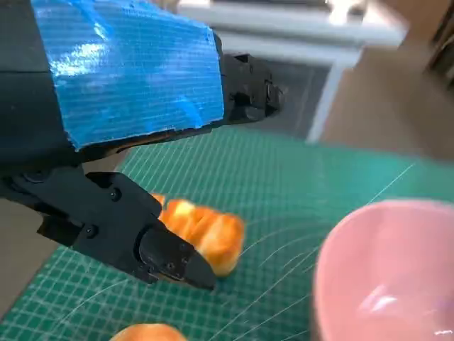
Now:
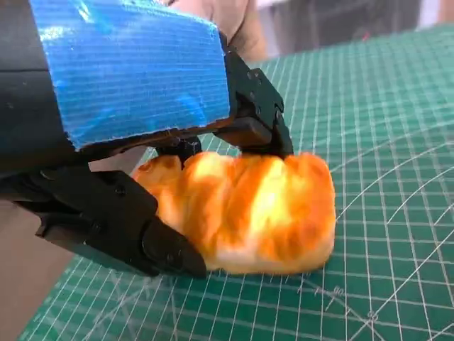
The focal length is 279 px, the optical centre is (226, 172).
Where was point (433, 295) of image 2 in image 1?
[271, 302]
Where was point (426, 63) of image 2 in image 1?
[303, 170]
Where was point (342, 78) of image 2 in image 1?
[258, 163]
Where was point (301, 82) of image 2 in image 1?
[233, 156]
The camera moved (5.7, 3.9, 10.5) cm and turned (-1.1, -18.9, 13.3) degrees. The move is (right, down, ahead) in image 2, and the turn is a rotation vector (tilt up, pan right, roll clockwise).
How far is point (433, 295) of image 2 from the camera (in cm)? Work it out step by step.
Match in image 1: (271, 302)
Lens distortion: small
Without the rotation = (271, 302) rotated by (1.1, 18.9, -13.3) degrees = (407, 286)
Parallax in x = 407 - 433 = -26 px
Pixels from centre = 407 - 226 = 181 px
Depth = (focal length · move right - pixels from centre · move ahead) / parallax = (279 · 5.7 - 181 · 10.5) / (-26) = (1590.3 - 1900.5) / (-26) = -310.2 / (-26) = 11.9 cm
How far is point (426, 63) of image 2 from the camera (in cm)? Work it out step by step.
Match in image 1: (303, 170)
Lens distortion: small
Without the rotation = (303, 170) rotated by (1.1, 18.9, -13.3) degrees = (412, 131)
Parallax in y = 131 - 63 = 68 px
Pixels from centre = 131 - 172 = -41 px
Depth = (focal length · move down - pixels from centre · move ahead) / parallax = (279 · 3.9 - (-41) · 10.5) / 68 = (1088.1 - (-430.5)) / 68 = 1518.6 / 68 = 22.3 cm
